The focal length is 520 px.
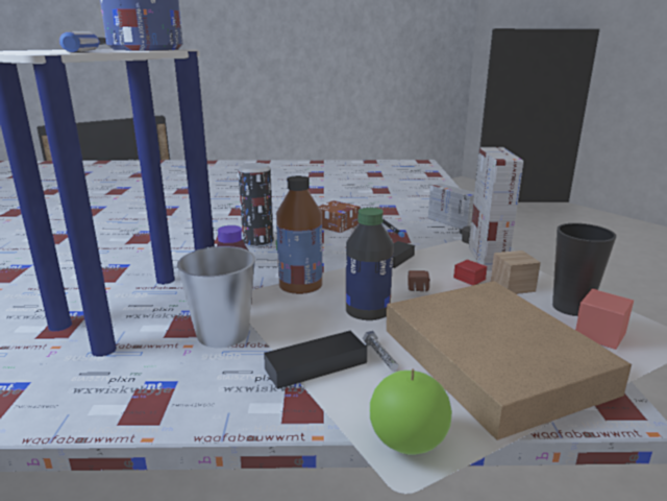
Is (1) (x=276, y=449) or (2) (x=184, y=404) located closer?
(1) (x=276, y=449)

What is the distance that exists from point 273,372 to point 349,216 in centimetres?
47.3

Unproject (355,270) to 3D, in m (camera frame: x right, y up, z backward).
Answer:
(0.027, -0.025, -0.636)

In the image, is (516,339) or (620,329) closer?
(516,339)

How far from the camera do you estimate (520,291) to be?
72.3cm

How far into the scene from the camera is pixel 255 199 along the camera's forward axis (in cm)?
84.5

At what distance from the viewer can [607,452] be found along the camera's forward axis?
46.8 centimetres

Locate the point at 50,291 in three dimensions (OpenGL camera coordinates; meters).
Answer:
(-0.330, -0.048, -0.613)

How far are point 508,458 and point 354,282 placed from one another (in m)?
0.262

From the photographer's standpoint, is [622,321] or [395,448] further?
[622,321]

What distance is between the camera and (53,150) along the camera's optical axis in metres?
0.496

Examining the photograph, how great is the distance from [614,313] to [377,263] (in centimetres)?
26.9

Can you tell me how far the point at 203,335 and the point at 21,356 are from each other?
0.201 m

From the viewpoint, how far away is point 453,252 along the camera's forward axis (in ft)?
2.835

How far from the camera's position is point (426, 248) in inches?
34.51

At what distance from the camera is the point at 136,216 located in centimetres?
103.2

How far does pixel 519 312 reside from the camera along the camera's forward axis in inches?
23.54

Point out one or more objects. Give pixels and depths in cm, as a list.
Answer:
- cube [516,271]: 70.9 cm
- box [494,204]: 75.4 cm
- bolt [379,350]: 57.4 cm
